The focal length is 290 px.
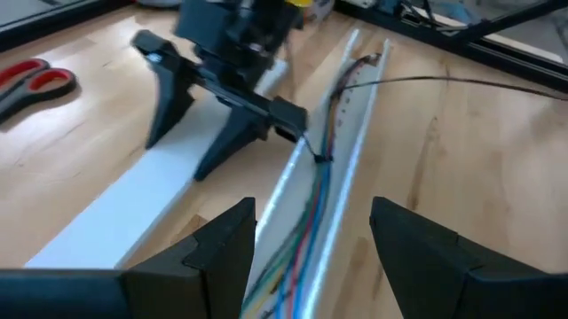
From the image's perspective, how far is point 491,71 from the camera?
20.13 inches

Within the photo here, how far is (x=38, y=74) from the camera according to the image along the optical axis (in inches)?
12.13

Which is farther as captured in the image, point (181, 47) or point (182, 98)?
point (181, 47)

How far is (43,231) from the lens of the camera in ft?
0.69

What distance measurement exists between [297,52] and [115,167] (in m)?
0.31

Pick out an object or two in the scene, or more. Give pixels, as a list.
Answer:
- thin limp cables (306,221)

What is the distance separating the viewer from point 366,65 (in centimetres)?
45.6

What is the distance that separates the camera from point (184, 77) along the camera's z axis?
0.28 m

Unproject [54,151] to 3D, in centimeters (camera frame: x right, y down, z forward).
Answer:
(-21.1, -1.0, 25.9)

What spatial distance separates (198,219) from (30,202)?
0.13m

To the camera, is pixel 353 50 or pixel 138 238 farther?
pixel 353 50

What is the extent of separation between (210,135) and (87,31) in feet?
0.88

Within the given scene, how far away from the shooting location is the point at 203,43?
22.9cm

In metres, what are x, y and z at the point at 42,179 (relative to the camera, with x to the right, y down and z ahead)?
(-0.204, 0.015, 0.238)

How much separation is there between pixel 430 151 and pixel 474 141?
0.258 feet

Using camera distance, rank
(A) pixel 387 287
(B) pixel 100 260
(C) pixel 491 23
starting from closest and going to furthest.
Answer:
(B) pixel 100 260, (A) pixel 387 287, (C) pixel 491 23

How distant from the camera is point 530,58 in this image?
0.51 m

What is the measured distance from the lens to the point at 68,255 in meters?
0.20
